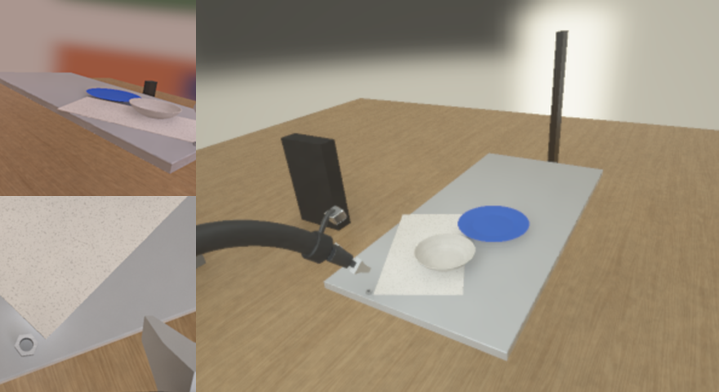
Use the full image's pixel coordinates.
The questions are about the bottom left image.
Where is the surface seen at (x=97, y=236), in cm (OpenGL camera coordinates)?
(-0.1, 5.1, -29.2)

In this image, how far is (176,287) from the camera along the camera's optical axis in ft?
0.971

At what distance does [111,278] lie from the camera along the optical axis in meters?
0.285

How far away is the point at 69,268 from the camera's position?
10.87 inches

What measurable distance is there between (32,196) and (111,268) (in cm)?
9.7

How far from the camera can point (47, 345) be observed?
9.99 inches

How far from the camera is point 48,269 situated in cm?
27.2

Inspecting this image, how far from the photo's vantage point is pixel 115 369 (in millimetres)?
1030

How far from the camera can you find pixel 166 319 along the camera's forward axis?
0.285m

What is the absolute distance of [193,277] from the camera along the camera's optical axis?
30.3 cm

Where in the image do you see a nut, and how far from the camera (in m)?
[30, 339], 0.246 m

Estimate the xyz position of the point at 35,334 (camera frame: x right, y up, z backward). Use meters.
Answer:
(-0.050, -0.033, -0.254)

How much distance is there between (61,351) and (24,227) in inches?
4.45
